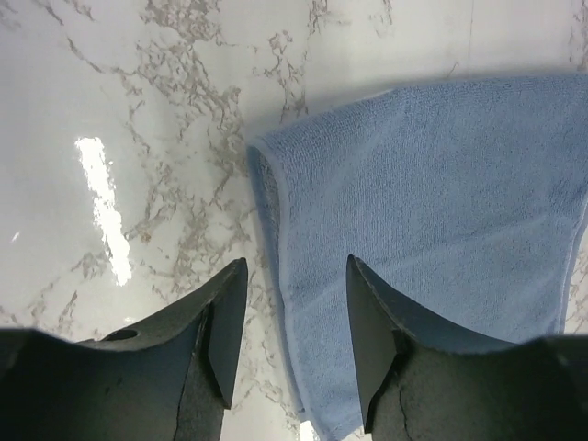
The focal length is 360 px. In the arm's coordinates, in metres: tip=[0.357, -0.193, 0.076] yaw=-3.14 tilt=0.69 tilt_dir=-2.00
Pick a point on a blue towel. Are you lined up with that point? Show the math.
Blue towel: pixel (452, 184)
Going straight down, the gripper lands at: (260, 226)
Gap right in the image ≈ 0.131 m
Gap up in the image ≈ 0.018 m
Image right, in the arm's axes = (cos(yaw), sin(yaw)) = (cos(-3.14), sin(-3.14)) = (-1.000, -0.002)
Image up, in the arm's axes = (-sin(yaw), cos(yaw)) = (0.002, -1.000)
Move = gap right * image right + gap up * image up = 0.131 * (-1.000, -0.002) + 0.018 * (0.002, -1.000) = (-0.131, -0.018) m
Goal = tip + move = (0.357, -0.193) + (-0.131, -0.018) = (0.226, -0.211) m
Distance to move = sqrt((-0.131)^2 + (-0.018)^2) = 0.132 m
Lined up (within 0.02 m)? 0.132 >= 0.02, so no
